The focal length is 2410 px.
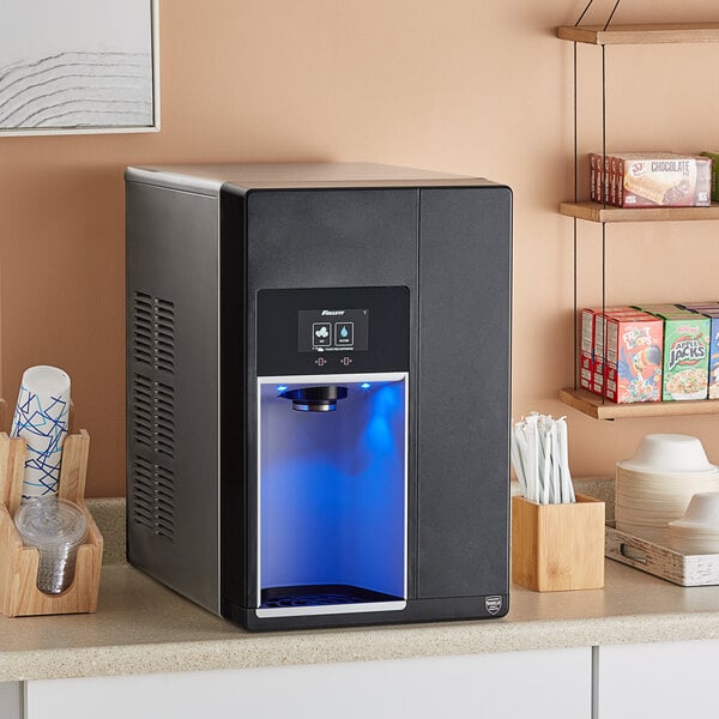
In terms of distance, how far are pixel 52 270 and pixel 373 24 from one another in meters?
0.60

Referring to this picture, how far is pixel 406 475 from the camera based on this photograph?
2951 millimetres

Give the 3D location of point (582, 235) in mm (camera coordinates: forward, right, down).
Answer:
(3765, 350, -194)

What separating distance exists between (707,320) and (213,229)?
1074 millimetres

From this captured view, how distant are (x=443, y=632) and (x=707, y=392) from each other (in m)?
0.96

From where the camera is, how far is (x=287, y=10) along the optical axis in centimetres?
355

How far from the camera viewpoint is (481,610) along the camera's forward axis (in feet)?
9.87

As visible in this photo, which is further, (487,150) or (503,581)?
(487,150)

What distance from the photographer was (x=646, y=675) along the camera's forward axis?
305cm

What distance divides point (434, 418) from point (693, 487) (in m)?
0.69

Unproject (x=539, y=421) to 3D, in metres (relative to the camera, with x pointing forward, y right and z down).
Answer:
(3.43, 0.26, 0.09)

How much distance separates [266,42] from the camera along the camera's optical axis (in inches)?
140

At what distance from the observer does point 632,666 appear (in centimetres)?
304

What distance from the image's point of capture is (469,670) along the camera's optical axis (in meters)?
2.98

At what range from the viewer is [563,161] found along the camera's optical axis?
12.3 feet

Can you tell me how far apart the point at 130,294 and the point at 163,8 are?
43 centimetres

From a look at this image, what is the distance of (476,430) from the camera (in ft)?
9.79

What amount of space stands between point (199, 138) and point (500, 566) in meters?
0.88

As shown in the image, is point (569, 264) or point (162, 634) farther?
point (569, 264)

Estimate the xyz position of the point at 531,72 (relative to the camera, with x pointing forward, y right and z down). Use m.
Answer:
(3.69, 0.26, -0.44)
